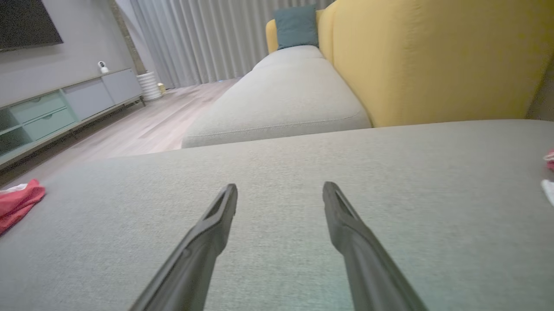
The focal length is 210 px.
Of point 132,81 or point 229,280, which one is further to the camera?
point 132,81

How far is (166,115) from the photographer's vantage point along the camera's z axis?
87.71 inches

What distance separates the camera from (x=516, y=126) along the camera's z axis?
0.32 meters

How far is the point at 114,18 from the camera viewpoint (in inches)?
109.65

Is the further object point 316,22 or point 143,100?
point 143,100

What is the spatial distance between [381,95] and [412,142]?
0.27 meters

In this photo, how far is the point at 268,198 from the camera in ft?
0.79

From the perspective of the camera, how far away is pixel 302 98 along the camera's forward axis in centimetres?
63.2

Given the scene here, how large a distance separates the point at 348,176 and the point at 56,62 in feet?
10.49

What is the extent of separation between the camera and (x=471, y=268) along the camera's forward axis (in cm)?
14.7

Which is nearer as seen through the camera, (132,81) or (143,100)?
(132,81)

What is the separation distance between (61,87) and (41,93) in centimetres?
18.9

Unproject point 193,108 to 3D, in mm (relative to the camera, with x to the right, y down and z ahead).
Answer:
(-906, -700, 2294)

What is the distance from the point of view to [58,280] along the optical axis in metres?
0.20

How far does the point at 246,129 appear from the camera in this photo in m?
0.58

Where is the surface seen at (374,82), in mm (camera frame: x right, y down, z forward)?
(258, -240, 562)

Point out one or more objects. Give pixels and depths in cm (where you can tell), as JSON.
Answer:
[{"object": "yellow backrest", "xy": [432, 60], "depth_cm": 39.9}, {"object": "red garment", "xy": [17, 202]}, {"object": "wooden floor", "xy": [143, 128], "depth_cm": 201.0}, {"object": "low cabinet", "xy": [52, 109], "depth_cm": 177.3}, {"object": "red-and-white cloth", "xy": [551, 189]}, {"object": "grey seat cushion", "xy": [277, 169], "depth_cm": 29.3}]

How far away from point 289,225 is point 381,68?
483 millimetres
